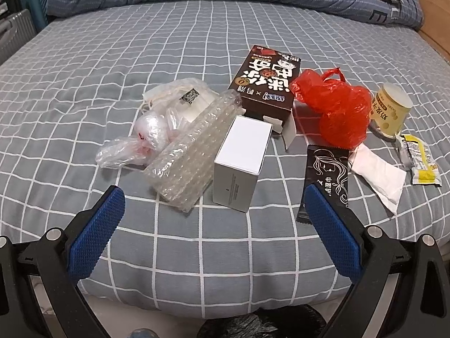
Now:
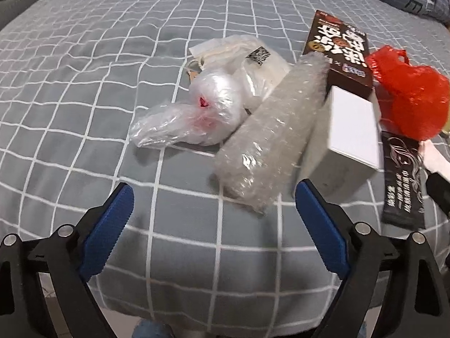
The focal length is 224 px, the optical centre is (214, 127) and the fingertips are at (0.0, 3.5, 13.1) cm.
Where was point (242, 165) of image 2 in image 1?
[156, 175]
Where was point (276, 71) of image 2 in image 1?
[201, 107]
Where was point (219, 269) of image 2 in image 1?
[156, 252]
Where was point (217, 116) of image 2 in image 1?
[149, 145]
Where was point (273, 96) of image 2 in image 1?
[188, 128]
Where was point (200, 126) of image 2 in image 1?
[141, 152]
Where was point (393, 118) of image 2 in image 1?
[320, 132]
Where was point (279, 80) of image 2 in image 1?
[197, 115]
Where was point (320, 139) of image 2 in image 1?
[216, 156]
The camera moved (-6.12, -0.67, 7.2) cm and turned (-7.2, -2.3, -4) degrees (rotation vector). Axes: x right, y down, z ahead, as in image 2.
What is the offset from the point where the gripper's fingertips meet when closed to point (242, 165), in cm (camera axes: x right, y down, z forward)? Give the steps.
Same point in image 1: (156, 175)
Lens distortion: small
With the camera's turn undone = (156, 175) rotated by (7.2, 2.3, 4) degrees = (164, 142)
Disparity in x = 164 − 242 = -78 px
Pixels from centre = 164 − 214 = -50 px
Depth = (focal length × move right − pixels from centre × move ahead) ÷ disparity = (224 × (-6.12) − (-50) × 7.2) ÷ (-78) = (-1370.88 − (-360)) ÷ (-78) = -1010.88 ÷ (-78) = 13.0 cm
Right of the camera = (x − centre x) × depth ÷ focal length = (242 − 214) × 13.0 ÷ 224 = 1.6 cm
Down from the camera = (y − centre y) × depth ÷ focal length = (165 − 127) × 13.0 ÷ 224 = 2.2 cm
From the fingertips = (right, down, depth) − fingertips = (1.6, 2.2, 13.0) − (0.0, 3.5, 13.1) = (1.6, -1.3, -0.1) cm
Between the fingers? maybe
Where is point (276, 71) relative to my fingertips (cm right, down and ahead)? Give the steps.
Same point in image 1: (201, 107)
Lens distortion: small
With the camera's turn undone = (201, 107) rotated by (7.2, 2.3, 4) degrees = (212, 78)
Disparity in x = 212 − 276 = -64 px
Pixels from centre = 212 − 214 = -2 px
Depth = (focal length × move right − pixels from centre × move ahead) ÷ disparity = (224 × (-6.12) − (-2) × 7.2) ÷ (-64) = (-1370.88 − (-14.4)) ÷ (-64) = -1356.48 ÷ (-64) = 21.2 cm
Right of the camera ≈ 6.2 cm
Down from the camera ≈ -5.6 cm
From the fingertips = (right, down, depth) − fingertips = (6.2, -5.6, 21.2) − (0.0, 3.5, 13.1) = (6.2, -9.1, 8.1) cm
Between the fingers? no
